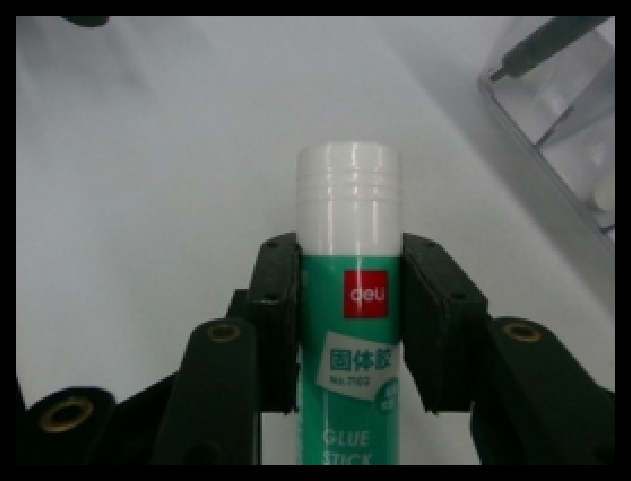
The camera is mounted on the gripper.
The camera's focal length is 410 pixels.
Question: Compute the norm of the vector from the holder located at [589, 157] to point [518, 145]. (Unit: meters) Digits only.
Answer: 0.028

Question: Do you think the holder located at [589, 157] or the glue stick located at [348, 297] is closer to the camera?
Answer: glue stick

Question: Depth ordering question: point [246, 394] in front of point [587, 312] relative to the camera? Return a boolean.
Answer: True

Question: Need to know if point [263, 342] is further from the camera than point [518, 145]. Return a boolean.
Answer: False

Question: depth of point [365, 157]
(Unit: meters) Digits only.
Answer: 0.090

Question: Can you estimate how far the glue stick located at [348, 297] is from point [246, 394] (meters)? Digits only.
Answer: 0.038

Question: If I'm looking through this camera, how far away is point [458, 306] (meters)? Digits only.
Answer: 0.072

